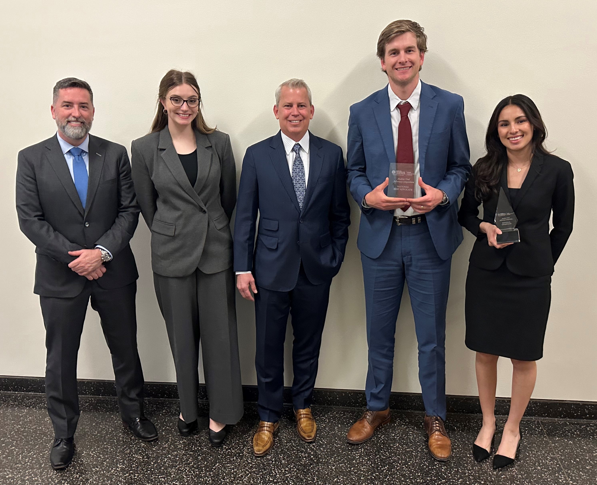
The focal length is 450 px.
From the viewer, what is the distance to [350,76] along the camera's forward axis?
246 centimetres

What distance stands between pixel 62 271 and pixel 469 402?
239 centimetres

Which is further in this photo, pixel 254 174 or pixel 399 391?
pixel 399 391

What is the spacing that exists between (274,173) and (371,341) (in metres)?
1.04

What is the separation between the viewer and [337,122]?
2527 mm

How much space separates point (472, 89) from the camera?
2406 mm

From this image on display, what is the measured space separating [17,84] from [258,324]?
6.55 ft

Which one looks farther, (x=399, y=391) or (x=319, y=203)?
(x=399, y=391)

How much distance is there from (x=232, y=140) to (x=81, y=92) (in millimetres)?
800

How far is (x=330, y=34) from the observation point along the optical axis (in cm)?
243

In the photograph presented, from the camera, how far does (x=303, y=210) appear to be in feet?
7.43

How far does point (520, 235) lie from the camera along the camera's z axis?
2105 mm

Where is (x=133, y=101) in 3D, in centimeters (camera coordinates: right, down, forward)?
(-95, -82, 261)

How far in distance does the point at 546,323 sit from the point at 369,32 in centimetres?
175

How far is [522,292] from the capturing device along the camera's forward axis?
2137 millimetres

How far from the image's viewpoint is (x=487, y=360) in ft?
7.65

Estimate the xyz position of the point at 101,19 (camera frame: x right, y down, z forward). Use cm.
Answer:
(-110, -125, 254)

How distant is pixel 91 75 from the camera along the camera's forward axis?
8.55ft

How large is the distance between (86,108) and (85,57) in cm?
54

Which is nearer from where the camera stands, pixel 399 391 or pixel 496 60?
pixel 496 60

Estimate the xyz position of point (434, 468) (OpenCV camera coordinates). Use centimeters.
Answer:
(69, 114, 229)
